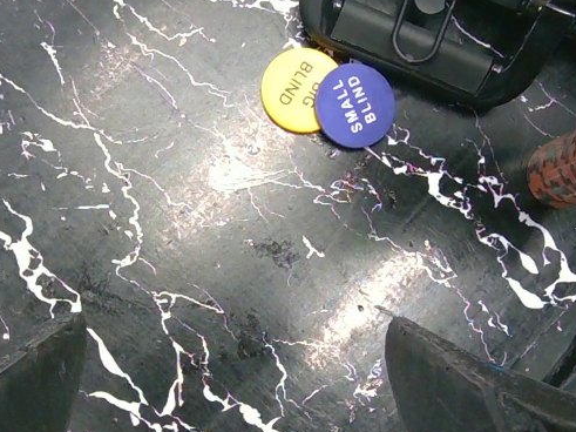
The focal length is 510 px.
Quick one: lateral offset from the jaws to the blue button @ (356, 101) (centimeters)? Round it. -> 7 cm right, approximately.
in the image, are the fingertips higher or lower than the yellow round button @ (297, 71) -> In the image, the fingertips appear lower than the yellow round button @ (297, 71).
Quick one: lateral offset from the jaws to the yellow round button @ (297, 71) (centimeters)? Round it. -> 3 cm right, approximately.
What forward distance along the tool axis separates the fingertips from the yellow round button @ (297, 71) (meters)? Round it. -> 0.19 m in the pointing direction.
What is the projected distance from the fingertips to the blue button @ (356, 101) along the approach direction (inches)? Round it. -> Roughly 7 in.
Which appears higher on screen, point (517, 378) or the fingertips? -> The fingertips are higher in the shot.
